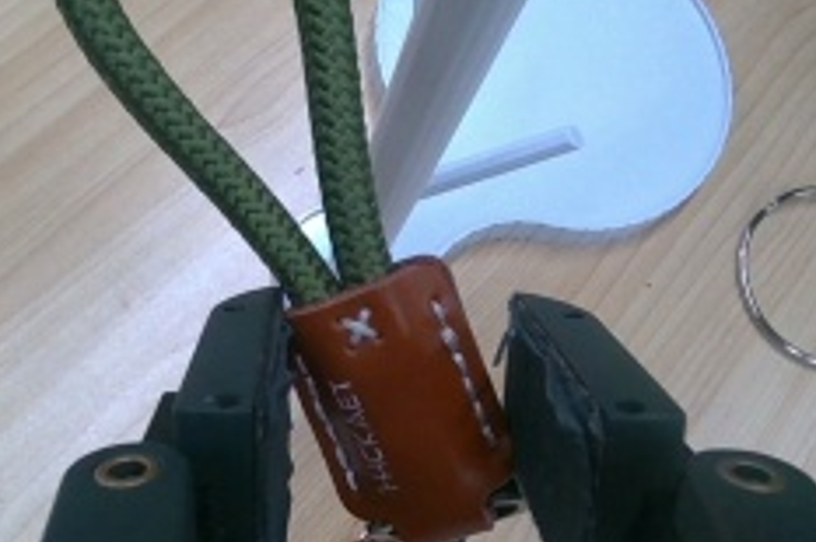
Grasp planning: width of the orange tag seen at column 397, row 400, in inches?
1.0
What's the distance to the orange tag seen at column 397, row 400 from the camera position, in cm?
10.2
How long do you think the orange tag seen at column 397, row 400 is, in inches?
1.5
